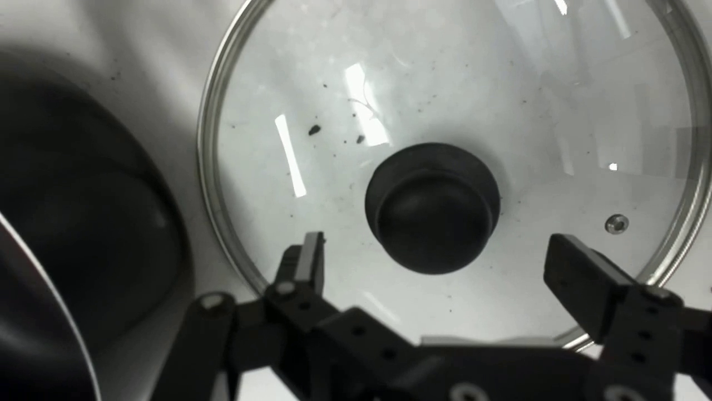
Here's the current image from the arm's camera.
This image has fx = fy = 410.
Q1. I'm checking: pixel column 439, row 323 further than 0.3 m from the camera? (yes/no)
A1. no

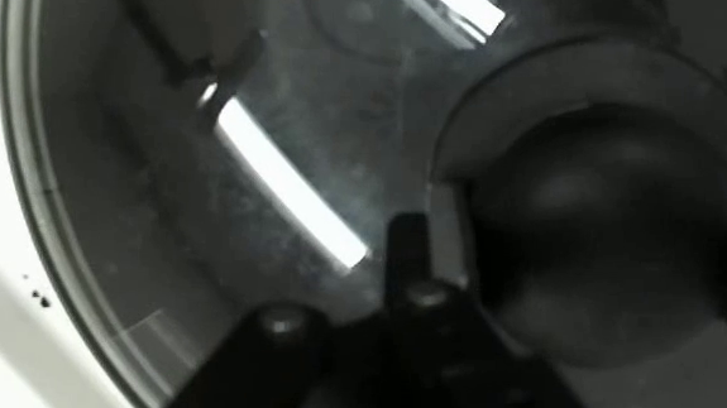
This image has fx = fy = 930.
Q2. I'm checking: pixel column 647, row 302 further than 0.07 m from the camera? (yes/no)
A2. yes

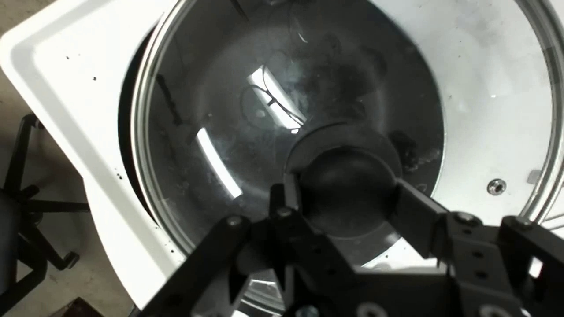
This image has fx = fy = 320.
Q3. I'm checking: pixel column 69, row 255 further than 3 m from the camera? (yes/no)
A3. no

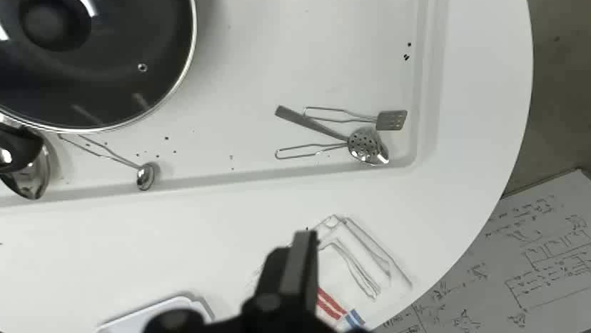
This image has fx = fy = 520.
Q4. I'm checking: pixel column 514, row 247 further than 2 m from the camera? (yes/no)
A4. no

